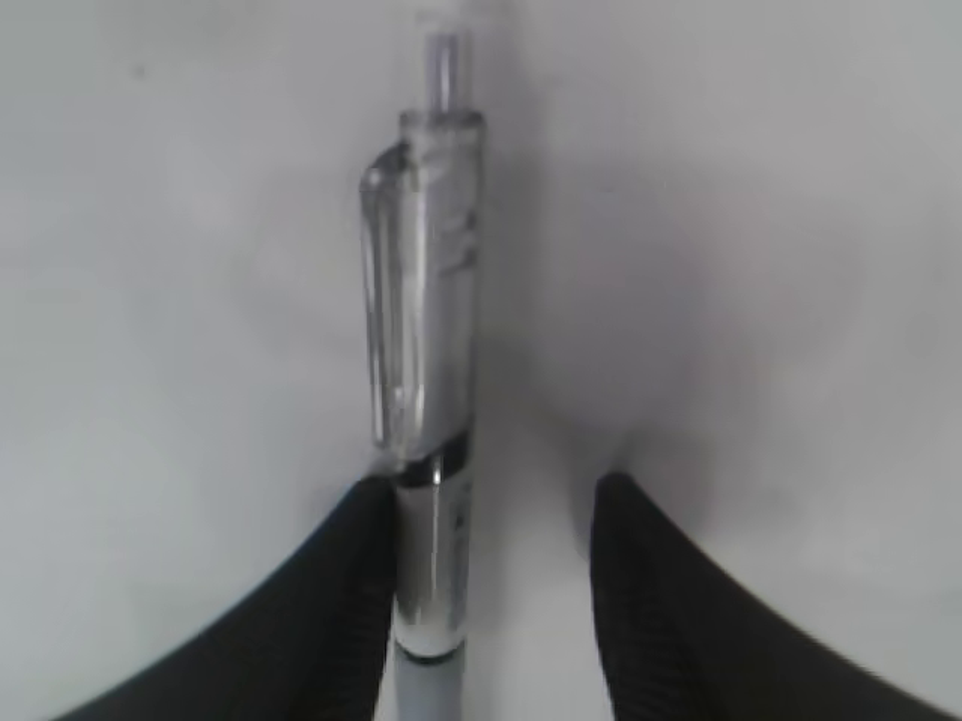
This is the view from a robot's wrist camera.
Prompt: Quick check: width of the grey pen? (Unit: centimeters)
Response: 1.5

Prompt: what is distance of the grey pen to the camera
(Unit: centimeters)
Response: 9.2

Prompt: What is the real-world size of the grey pen at its longest? (Unit: centimeters)
Response: 9.2

